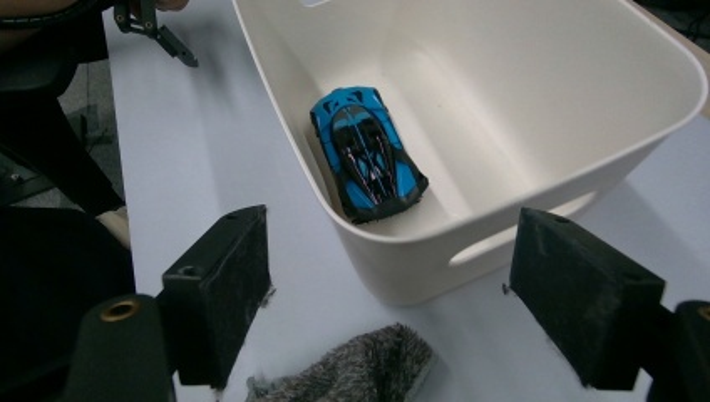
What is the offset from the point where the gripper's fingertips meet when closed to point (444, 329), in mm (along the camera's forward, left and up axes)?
(144, -55, -84)

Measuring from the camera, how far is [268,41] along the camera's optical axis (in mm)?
312

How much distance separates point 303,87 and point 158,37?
0.14m

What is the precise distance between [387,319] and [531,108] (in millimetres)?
200

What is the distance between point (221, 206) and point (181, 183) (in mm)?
53

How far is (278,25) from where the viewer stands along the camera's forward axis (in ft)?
1.04

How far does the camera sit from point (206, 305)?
0.07 m

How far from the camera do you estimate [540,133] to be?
0.29 metres

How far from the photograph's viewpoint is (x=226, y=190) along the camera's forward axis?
33.7 centimetres

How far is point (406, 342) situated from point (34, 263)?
1.240 feet

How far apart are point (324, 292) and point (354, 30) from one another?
0.811 ft

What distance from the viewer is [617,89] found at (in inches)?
8.72

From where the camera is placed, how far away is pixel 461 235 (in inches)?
6.64

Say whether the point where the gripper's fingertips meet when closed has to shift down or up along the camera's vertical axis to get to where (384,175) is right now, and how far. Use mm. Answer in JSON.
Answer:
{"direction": "up", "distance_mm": 27}

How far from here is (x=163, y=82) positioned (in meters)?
0.42

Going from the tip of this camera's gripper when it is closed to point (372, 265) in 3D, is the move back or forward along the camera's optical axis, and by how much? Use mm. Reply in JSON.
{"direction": "forward", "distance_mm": 80}

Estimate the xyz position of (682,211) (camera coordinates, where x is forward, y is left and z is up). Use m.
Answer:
(0.278, -0.252, -0.009)

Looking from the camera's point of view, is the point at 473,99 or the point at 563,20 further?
the point at 473,99

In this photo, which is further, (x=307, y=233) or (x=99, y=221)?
(x=99, y=221)

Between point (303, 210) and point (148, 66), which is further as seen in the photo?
point (148, 66)

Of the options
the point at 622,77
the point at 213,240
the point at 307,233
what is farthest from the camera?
the point at 307,233

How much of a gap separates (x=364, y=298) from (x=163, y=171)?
235 millimetres

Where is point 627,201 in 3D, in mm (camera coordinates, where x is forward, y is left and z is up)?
(287, -217, -1)

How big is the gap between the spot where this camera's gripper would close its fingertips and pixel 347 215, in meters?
0.17

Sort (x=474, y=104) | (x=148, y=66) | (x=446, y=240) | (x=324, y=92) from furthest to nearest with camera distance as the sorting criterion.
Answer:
(x=148, y=66) > (x=324, y=92) > (x=474, y=104) > (x=446, y=240)

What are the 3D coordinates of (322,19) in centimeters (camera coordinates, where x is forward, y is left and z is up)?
(33.0, 2.9, 16.5)

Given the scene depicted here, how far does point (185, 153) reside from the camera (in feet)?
1.20
